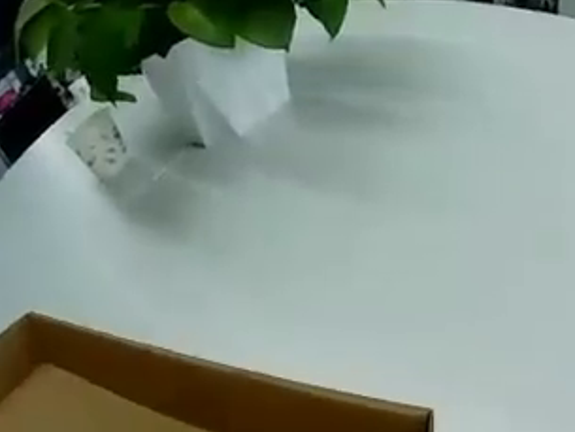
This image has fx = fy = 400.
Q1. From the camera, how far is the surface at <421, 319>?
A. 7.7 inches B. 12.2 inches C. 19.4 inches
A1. A.

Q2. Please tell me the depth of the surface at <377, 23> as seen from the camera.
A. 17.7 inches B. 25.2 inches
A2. B.

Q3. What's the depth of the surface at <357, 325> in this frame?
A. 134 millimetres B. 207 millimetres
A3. B.

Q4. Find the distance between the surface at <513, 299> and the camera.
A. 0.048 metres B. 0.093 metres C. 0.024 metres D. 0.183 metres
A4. D.

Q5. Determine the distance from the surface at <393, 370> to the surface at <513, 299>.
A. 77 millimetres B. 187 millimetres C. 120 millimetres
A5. A.

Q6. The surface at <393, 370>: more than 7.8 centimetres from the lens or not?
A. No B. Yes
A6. B.

